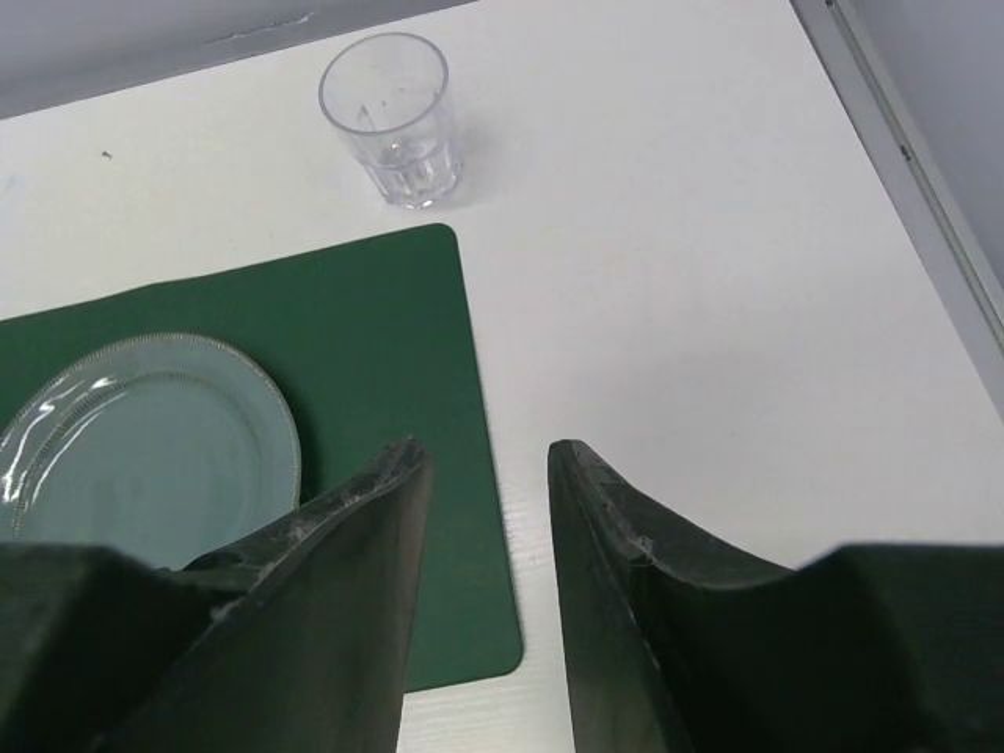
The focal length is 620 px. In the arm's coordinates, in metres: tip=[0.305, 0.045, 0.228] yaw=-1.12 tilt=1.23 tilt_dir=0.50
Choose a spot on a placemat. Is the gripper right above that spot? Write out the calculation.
Placemat: pixel (356, 328)
Going straight down, the gripper lands at: (544, 538)
Error right in the picture ~ -0.126 m
Error up in the picture ~ 0.140 m
Picture right, in the arm's axes = (cos(yaw), sin(yaw)) = (cos(-1.12), sin(-1.12)) = (0.436, -0.900)
Picture up, in the arm's axes = (-sin(yaw), cos(yaw)) = (0.900, 0.436)
Move = error right * picture right + error up * picture up = -0.126 * (0.436, -0.900) + 0.140 * (0.900, 0.436) = (0.071, 0.174) m
New position = tip + move = (0.305, 0.045) + (0.071, 0.174) = (0.376, 0.219) m
Distance to move = sqrt(0.071**2 + 0.174**2) = 0.188 m
Lined up (within 0.02 m)? 0.188 >= 0.02, so no
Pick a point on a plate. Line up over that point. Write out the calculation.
Plate: pixel (154, 451)
Going straight down, the gripper lands at: (544, 538)
Error right in the picture ~ -0.253 m
Error up in the picture ~ 0.055 m
Picture right, in the arm's axes = (cos(yaw), sin(yaw)) = (cos(-1.12), sin(-1.12)) = (0.436, -0.900)
Picture up, in the arm's axes = (-sin(yaw), cos(yaw)) = (0.900, 0.436)
Move = error right * picture right + error up * picture up = -0.253 * (0.436, -0.900) + 0.055 * (0.900, 0.436) = (-0.061, 0.252) m
New position = tip + move = (0.305, 0.045) + (-0.061, 0.252) = (0.244, 0.297) m
Distance to move = sqrt((-0.061)**2 + 0.252**2) = 0.259 m
Lined up before the move (within 0.02 m)? 0.259 >= 0.02, so no
